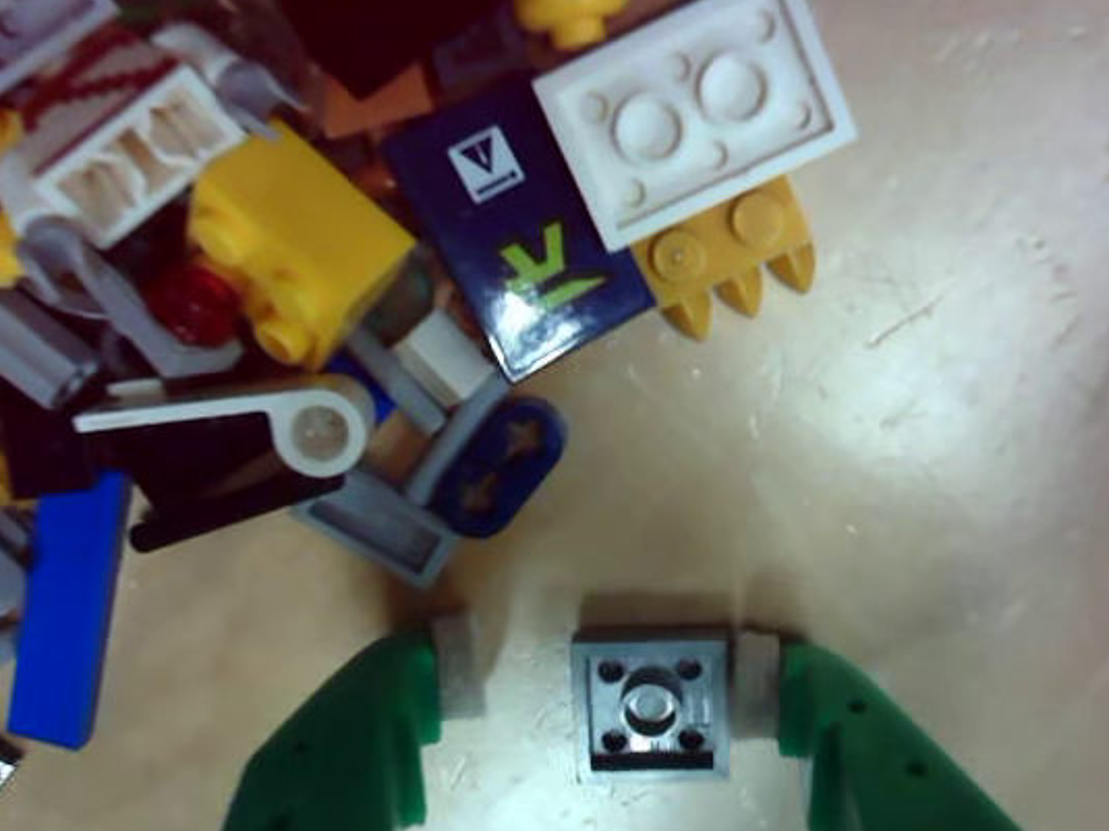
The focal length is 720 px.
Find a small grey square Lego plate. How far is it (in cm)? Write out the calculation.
Position in the image: (647, 689)
Edge pixels: (577, 705), (726, 705)
Span in the image = 726 - 577 = 149 px
Actual span ≈ 2.7 cm
Distance = focal length × actual span / span in the image = 720 × 2.7 / 149 = 13.0 cm
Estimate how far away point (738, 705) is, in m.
0.127
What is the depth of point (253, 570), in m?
0.127
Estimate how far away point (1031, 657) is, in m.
0.135
